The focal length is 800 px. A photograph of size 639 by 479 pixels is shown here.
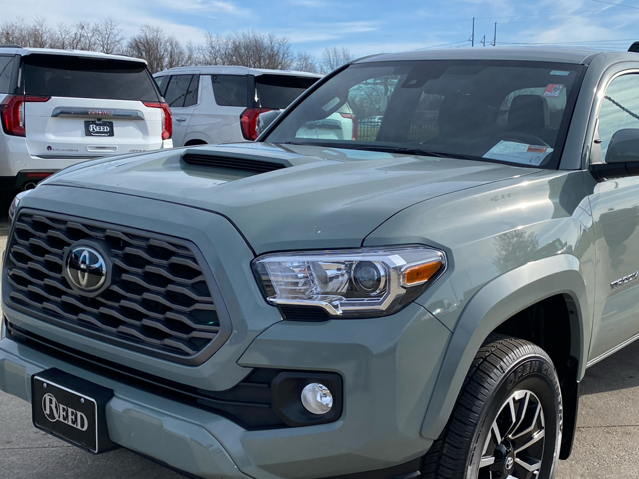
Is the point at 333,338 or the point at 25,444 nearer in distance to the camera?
the point at 333,338

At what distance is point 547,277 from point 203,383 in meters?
1.19

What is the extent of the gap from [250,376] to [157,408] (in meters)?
0.31

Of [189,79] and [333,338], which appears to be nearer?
[333,338]

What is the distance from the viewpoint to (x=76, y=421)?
98.3 inches

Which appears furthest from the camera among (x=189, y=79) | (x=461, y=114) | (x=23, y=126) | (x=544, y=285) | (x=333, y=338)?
(x=189, y=79)

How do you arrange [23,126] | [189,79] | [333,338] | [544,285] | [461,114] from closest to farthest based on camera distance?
[333,338], [544,285], [461,114], [23,126], [189,79]

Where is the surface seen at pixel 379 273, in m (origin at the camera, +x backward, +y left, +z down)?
(-2.18, -0.16, 0.09)

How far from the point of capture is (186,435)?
7.22 feet

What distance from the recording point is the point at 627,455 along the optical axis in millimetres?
3645

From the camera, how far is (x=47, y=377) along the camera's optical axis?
261 cm

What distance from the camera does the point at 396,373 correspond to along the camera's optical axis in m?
2.15

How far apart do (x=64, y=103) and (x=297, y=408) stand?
727cm

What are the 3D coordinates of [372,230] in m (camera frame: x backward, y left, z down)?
(-2.26, -0.15, -0.03)

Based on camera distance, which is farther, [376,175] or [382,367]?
[376,175]

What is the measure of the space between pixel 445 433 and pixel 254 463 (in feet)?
1.93

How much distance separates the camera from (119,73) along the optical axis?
9182 millimetres

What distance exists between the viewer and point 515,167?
10.1 ft

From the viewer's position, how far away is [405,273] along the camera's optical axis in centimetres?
220

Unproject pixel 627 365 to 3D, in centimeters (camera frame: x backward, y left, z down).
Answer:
(-500, -197, 80)

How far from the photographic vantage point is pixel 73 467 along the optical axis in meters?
3.42

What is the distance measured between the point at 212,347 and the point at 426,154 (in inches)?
59.2

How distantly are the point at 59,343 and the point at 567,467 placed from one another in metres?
2.24
